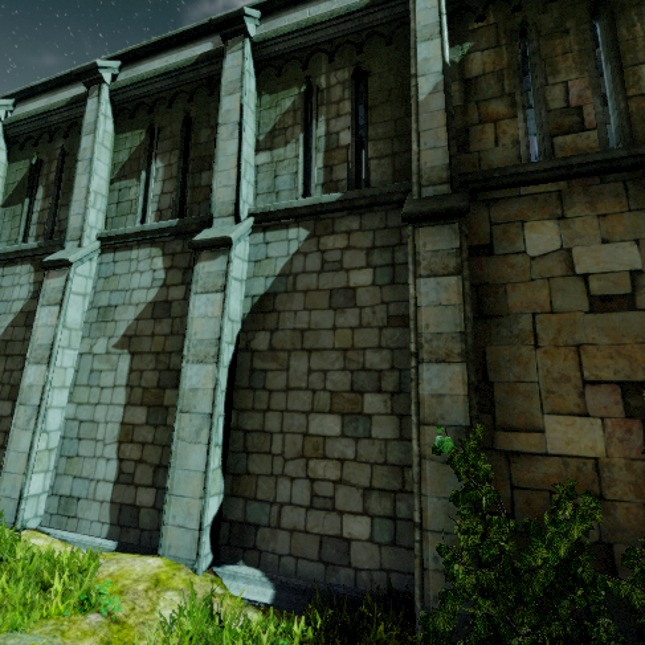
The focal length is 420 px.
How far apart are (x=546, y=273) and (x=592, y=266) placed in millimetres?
532

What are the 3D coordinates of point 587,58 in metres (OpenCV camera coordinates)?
(3.83, -3.83, 6.05)

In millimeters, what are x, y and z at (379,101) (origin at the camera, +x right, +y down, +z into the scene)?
(967, -3802, 7078)

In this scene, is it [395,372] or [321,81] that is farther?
[321,81]

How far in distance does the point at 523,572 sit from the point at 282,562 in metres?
3.05

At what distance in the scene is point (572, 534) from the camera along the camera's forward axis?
180 inches

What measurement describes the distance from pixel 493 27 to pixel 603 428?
618 cm

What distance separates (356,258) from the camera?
263 inches

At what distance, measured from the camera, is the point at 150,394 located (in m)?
7.45

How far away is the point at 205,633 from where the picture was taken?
180 inches

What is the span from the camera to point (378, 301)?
6.40 meters

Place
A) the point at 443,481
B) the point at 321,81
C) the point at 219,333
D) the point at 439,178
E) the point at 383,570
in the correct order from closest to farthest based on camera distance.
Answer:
the point at 443,481 → the point at 383,570 → the point at 439,178 → the point at 219,333 → the point at 321,81

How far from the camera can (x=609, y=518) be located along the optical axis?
16.1 feet

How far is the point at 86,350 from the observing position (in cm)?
825

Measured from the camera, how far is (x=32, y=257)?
9.58 meters

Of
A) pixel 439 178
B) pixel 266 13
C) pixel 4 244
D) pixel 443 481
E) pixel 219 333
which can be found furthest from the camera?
pixel 4 244

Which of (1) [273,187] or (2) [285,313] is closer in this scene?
(2) [285,313]

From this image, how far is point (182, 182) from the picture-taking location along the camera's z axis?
27.9 feet

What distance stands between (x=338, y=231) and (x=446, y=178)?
6.06 feet

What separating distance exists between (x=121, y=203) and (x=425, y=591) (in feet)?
28.8

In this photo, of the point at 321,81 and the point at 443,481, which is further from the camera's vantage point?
the point at 321,81

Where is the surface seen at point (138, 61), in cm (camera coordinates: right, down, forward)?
(-427, -605, 932)

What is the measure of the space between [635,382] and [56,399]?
29.9 feet
